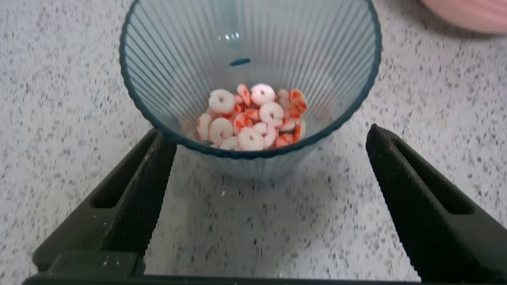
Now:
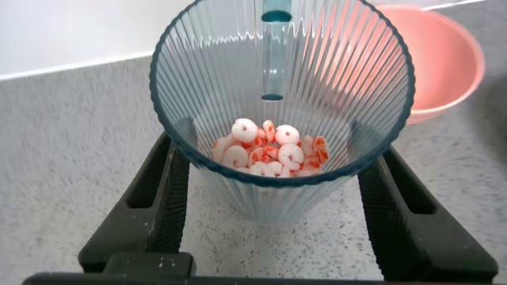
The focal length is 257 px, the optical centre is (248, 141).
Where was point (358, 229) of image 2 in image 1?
hidden
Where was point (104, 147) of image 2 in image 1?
[40, 38]
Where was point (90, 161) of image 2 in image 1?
[18, 56]
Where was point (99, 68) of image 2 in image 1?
out of view
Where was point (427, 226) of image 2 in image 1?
on the gripper
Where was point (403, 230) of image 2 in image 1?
on the gripper
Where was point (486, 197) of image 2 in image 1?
out of view
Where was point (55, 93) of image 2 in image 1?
out of view
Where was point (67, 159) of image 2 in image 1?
out of view
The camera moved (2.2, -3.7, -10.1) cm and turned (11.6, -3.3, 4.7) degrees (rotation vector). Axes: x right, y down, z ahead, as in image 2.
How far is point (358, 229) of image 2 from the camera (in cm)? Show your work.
In image 1: hidden, so can't triangulate
Depth ≈ 25.6 cm
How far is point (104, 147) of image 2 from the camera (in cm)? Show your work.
In image 1: (40, 38)
Lens distortion: small
With the camera's turn undone = (40, 38) rotated by (-11.6, 3.3, -4.7) degrees = (68, 112)
Disparity in x = 68 - 104 = -36 px
Pixels from centre = 68 - 248 = -180 px
Depth = (focal length · move right - pixels from centre · move ahead) / disparity = (257 · 2.2 - (-180) · (-10.1)) / (-36) = (565.4 - 1818) / (-36) = -1252.6 / (-36) = 34.8 cm
